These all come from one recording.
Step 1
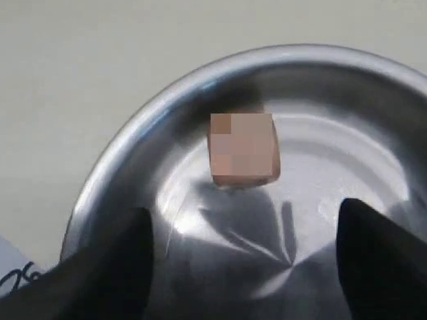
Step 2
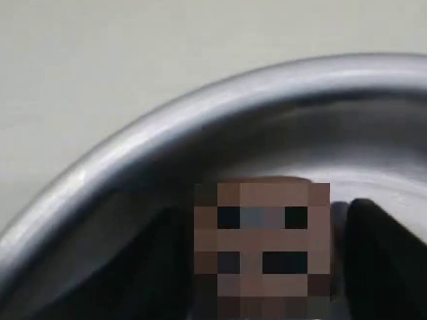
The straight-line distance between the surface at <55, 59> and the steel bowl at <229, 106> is 73mm.
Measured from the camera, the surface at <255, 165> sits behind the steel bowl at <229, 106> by 25mm.
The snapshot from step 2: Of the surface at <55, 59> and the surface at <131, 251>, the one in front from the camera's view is the surface at <131, 251>.
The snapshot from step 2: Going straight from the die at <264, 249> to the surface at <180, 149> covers 29mm.
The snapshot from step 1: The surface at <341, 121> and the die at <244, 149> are 56mm apart.
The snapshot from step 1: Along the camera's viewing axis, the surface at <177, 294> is 190mm out.
